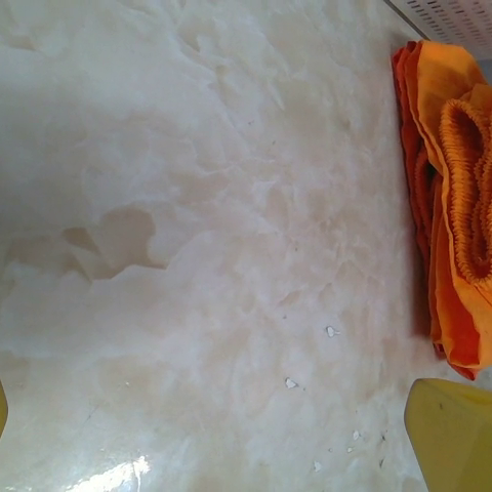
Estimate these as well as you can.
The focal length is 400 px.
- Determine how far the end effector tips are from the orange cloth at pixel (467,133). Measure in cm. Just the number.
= 35.8
